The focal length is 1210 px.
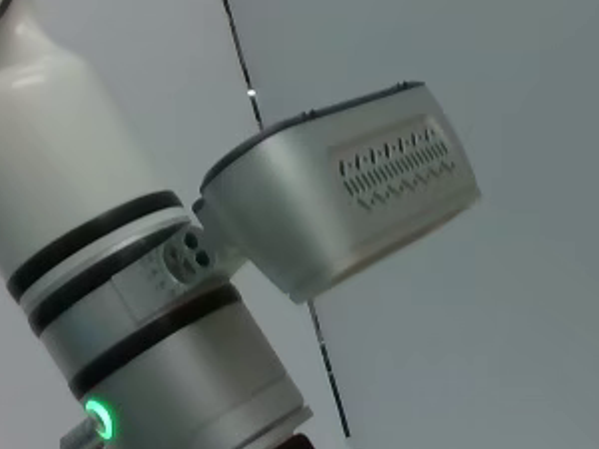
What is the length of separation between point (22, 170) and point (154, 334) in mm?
71

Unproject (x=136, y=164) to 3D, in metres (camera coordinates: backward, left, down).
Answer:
(-0.427, 0.056, -0.021)

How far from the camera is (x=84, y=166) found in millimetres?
416

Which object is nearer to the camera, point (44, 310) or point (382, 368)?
point (44, 310)

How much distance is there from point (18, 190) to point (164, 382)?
0.265 ft

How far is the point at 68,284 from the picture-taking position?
404mm

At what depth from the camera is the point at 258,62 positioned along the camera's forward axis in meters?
1.00

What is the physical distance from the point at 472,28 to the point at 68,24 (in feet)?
1.13

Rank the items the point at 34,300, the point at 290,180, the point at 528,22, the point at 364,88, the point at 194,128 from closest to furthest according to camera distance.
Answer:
the point at 290,180 < the point at 34,300 < the point at 528,22 < the point at 364,88 < the point at 194,128

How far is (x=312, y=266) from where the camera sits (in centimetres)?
36.8

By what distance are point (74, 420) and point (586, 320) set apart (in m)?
0.39

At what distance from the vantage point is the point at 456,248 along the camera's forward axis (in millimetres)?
844

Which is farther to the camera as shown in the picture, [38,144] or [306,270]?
[38,144]

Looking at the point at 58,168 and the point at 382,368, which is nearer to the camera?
the point at 58,168

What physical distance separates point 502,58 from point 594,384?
218 millimetres

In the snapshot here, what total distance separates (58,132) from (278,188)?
91 mm

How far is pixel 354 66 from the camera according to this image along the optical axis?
0.90 meters

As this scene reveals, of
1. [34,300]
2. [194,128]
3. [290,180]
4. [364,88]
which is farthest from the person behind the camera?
[194,128]

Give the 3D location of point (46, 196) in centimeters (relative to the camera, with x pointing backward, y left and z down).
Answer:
(-41.1, 8.3, -0.9)

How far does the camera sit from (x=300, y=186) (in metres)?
0.37

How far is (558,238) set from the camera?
0.76 metres

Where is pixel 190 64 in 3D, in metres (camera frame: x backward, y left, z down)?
(-1.002, 0.088, -0.131)

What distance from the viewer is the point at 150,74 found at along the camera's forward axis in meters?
0.99
